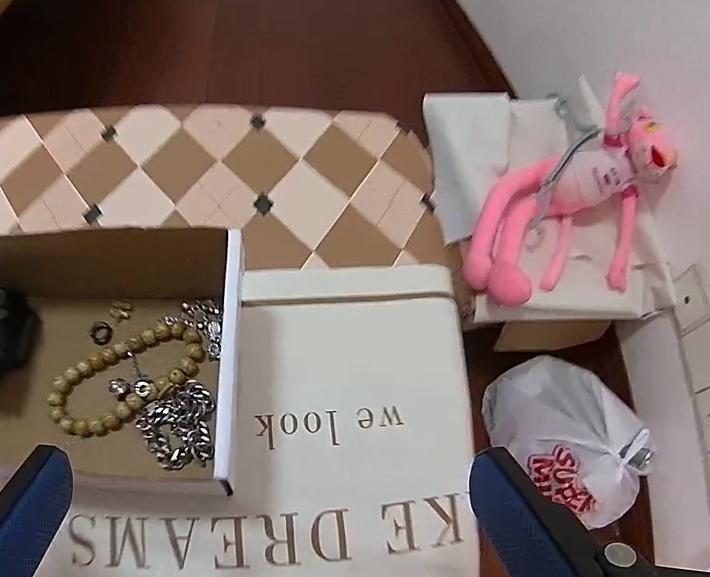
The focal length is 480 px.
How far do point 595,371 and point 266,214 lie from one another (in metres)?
0.684

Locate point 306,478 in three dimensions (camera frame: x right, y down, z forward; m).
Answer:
(-0.024, 0.100, 0.240)

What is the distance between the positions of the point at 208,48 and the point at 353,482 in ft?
3.961

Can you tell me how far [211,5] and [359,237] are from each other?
4.286ft

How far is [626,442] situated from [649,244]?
0.984ft

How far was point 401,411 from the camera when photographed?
0.269 m

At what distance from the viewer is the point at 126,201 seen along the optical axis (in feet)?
1.004

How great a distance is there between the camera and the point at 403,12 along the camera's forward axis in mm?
1375

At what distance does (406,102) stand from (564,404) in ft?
2.636

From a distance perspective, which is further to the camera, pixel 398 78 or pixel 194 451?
pixel 398 78

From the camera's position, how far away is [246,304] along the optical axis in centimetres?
28.4

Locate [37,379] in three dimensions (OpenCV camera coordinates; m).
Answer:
(-0.182, 0.052, 0.232)

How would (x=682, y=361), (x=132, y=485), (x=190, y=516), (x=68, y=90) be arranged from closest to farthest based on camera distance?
(x=132, y=485)
(x=190, y=516)
(x=682, y=361)
(x=68, y=90)

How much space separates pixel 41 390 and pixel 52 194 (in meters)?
0.153

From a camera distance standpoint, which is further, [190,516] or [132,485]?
[190,516]

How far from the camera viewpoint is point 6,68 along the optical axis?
3.268ft

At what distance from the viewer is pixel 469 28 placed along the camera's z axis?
1.277m

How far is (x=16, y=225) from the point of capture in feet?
0.921

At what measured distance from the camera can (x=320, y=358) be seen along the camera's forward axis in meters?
0.275

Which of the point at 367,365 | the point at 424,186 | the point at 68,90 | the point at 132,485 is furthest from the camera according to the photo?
the point at 68,90

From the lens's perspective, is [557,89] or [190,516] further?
[557,89]

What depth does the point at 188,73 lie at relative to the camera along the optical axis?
1.058 m

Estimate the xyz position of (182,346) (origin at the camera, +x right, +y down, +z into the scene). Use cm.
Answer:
(-9.7, 3.3, 26.0)
